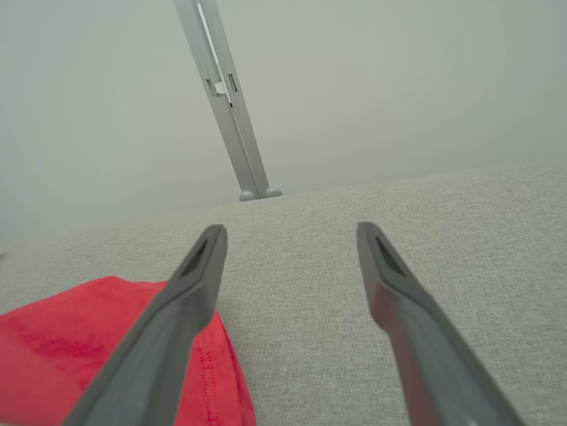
Which is nearer to us in this shot, the spot at (249, 234) or the spot at (389, 293)? spot at (389, 293)
How far away does the spot at (315, 57) sit from the point where this was shot, in cm? Just the number. 62.0
Is the spot at (3, 289) at less than 25 centimetres from the camera? No.
Depth comparison between the spot at (485, 326) and the spot at (40, 242): which is farther? spot at (40, 242)
